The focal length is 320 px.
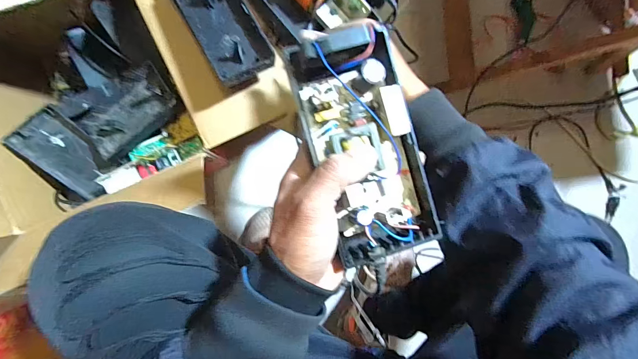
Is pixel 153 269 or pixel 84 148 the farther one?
pixel 84 148

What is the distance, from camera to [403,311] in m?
0.61

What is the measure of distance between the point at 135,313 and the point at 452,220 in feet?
0.86

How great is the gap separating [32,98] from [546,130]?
1194 mm

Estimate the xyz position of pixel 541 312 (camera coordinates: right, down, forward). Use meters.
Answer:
(0.154, 0.092, 0.224)

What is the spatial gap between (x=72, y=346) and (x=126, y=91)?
1.459 ft

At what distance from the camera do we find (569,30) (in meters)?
0.96

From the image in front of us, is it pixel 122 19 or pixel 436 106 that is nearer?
pixel 436 106

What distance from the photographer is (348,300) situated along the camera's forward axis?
778 millimetres

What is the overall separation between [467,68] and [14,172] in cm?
87.8

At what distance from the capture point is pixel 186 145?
1.953 feet

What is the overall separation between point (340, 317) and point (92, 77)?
741 mm

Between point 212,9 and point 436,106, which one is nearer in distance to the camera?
point 436,106

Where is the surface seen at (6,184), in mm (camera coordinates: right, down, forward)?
(-467, 7, 481)

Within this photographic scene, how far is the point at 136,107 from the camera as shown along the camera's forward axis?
556 mm

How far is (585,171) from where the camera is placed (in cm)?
88.0

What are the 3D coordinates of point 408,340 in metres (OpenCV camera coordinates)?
(0.164, 0.294, 0.590)

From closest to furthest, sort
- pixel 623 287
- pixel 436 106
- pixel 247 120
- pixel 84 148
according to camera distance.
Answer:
pixel 623 287 → pixel 436 106 → pixel 247 120 → pixel 84 148

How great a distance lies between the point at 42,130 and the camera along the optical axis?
531 millimetres

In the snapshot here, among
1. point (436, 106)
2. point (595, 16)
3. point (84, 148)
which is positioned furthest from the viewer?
point (595, 16)

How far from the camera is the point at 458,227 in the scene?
0.27 m

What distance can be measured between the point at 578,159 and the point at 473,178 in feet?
2.74

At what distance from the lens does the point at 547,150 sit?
871 millimetres
